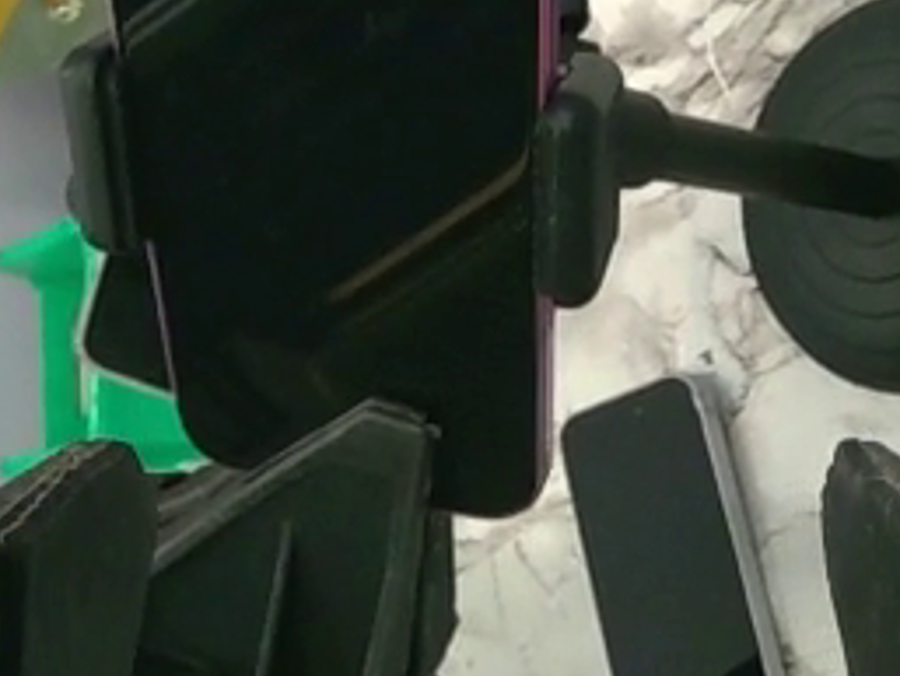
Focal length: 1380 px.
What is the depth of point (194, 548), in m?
0.26
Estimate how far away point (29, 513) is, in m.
0.12
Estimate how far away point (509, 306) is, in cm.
22.9
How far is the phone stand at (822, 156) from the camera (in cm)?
39.7
